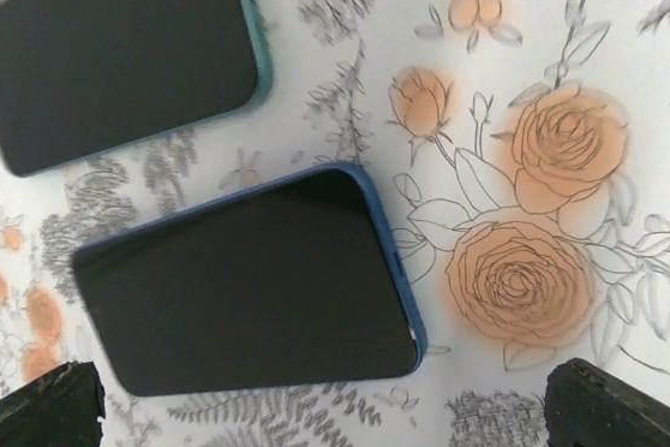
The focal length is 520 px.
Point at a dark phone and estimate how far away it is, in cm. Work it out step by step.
Pixel: (247, 293)
Opposite edges: (215, 202), (276, 384)
Size in pixels = sqrt((276 - 215)**2 + (384 - 202)**2) = 192 px
Actual size ~ 7.0 cm
Depth = focal length * actual size / size in pixels = 520 * 7.0 / 192 = 19.0 cm
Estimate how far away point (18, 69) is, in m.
0.213
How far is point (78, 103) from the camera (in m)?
0.201
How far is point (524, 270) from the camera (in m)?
0.142
